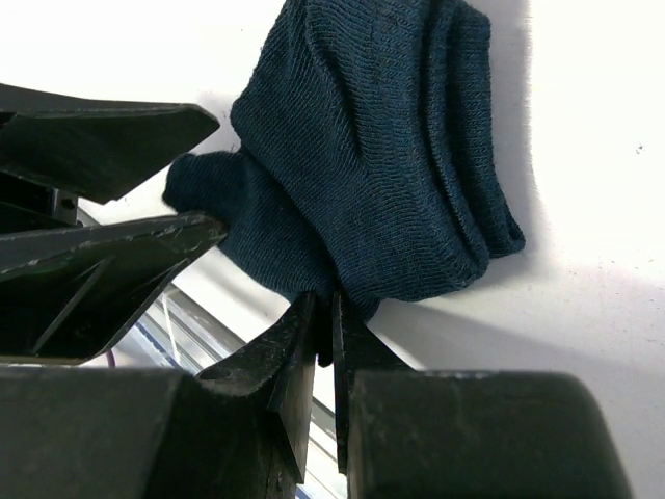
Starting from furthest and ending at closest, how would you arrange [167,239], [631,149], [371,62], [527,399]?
[167,239] → [371,62] → [631,149] → [527,399]

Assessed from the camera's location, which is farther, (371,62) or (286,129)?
(286,129)

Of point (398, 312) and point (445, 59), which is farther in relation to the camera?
point (398, 312)

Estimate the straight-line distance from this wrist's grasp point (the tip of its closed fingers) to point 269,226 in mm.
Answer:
33

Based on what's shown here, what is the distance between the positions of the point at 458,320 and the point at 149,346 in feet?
1.071

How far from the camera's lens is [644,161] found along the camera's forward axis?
7.8cm

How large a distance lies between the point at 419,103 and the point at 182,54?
13.1 centimetres

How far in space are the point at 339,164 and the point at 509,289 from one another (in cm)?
6.1

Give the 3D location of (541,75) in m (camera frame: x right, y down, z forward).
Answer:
(0.042, -0.036, 0.085)

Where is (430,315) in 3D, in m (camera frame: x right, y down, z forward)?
(0.028, 0.021, 0.129)

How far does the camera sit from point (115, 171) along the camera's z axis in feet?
0.549

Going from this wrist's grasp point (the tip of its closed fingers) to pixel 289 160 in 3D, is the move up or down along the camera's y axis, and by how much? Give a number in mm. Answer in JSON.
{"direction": "up", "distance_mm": 48}

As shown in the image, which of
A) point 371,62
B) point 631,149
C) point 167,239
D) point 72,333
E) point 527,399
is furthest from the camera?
point 72,333

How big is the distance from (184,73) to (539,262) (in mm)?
168

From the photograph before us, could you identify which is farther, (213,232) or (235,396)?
(213,232)

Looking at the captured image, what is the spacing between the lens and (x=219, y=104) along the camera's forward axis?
6.79 inches

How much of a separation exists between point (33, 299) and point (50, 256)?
0.103ft

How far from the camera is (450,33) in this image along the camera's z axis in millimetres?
93

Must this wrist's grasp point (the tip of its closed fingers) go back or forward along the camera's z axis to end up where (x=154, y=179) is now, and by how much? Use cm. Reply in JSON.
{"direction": "forward", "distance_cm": 9.8}

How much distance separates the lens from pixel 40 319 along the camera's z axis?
140 millimetres

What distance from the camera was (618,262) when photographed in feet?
0.284

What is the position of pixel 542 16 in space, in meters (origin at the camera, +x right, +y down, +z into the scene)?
(0.041, -0.047, 0.082)

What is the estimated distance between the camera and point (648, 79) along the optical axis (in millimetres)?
74

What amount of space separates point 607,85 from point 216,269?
7.79 inches

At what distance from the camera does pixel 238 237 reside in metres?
0.153

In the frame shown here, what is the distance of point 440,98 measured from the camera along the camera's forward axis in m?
0.097

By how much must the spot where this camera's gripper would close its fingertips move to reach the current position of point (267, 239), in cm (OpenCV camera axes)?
(-2.2, -2.1, 0.0)
